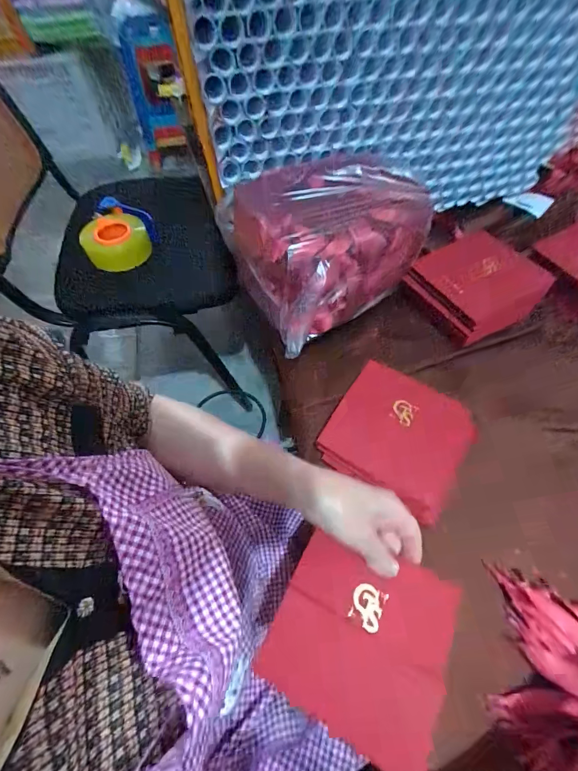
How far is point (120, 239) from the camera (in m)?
0.693
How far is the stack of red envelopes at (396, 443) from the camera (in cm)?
41.6
